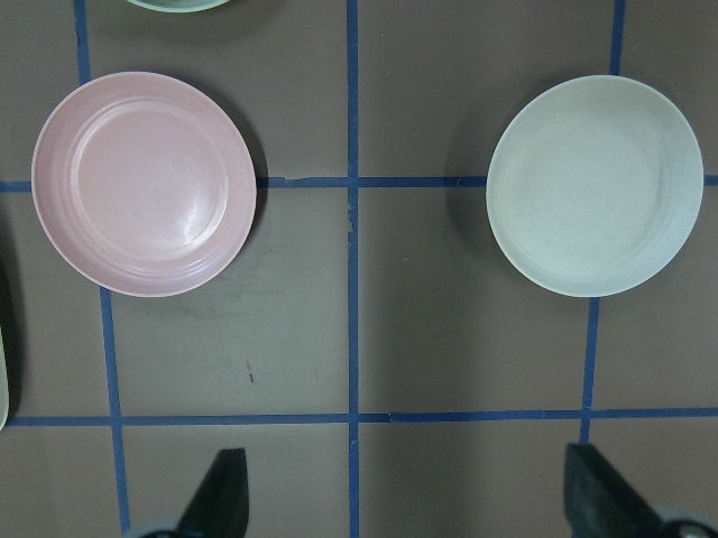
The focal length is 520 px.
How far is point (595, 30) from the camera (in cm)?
47.5
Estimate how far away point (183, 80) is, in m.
0.476
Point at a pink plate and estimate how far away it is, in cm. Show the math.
Position in the image: (144, 182)
Opposite edges: (31, 184), (255, 184)
Apparent span = 255 - 31 = 224 px
Real span ~ 20.0 cm
Distance from the camera = focal length * real span / apparent span = 520 * 20.0 / 224 = 46.4 cm
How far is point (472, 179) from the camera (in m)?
0.497
